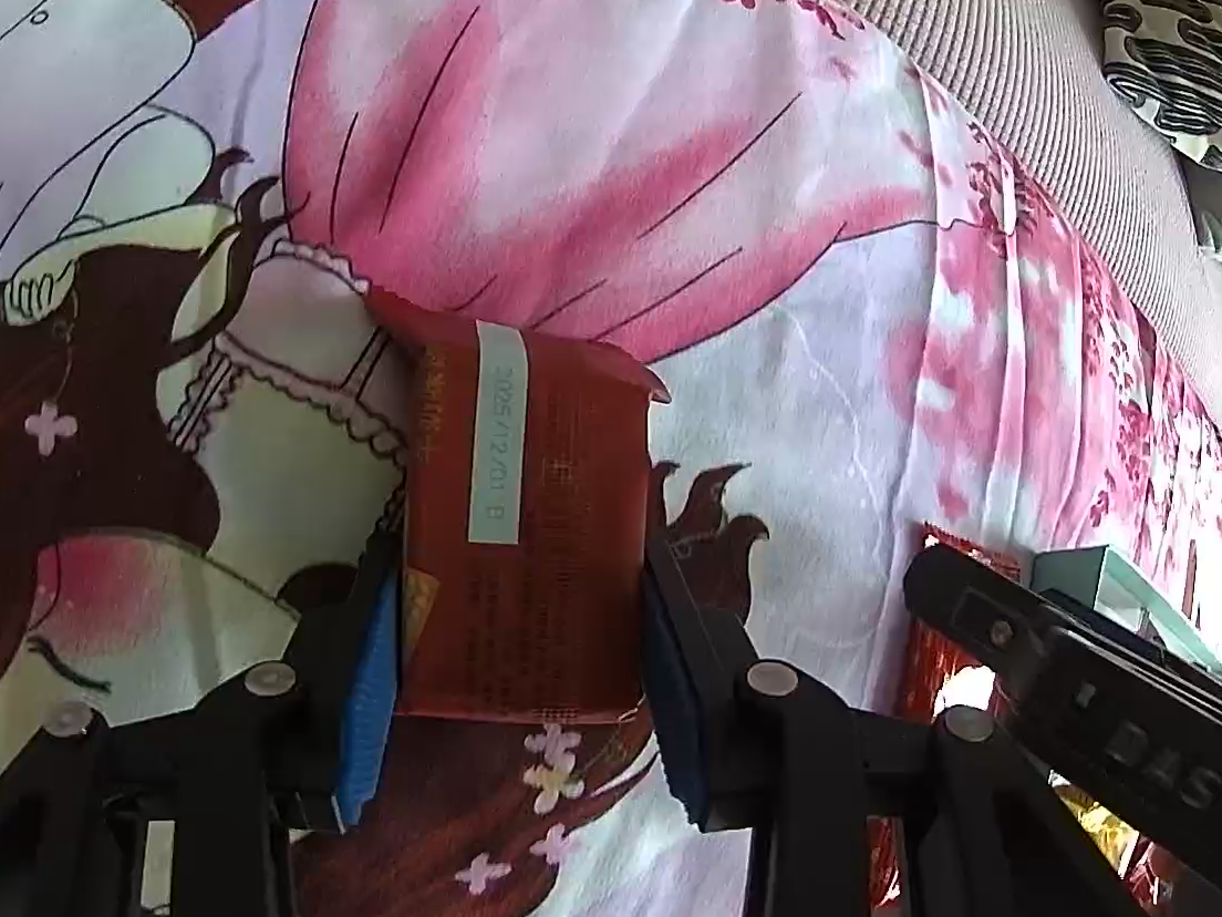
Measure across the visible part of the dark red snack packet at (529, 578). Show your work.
Physical size ≈ 6.7 cm
Edges: (514, 328), (538, 723)
Size in pixels = √((538 − 514)² + (723 − 328)²) = 396 px
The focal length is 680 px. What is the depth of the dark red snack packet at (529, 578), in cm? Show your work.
Distance from the camera = focal length × physical size / size in pixels = 680 × 6.7 / 396 = 11.5 cm
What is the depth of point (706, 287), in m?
0.159
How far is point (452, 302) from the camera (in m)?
0.136
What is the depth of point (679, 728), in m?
0.081
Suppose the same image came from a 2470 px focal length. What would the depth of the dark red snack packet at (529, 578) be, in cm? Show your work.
Distance from the camera = focal length × physical size / size in pixels = 2470 × 6.7 / 396 = 41.8 cm
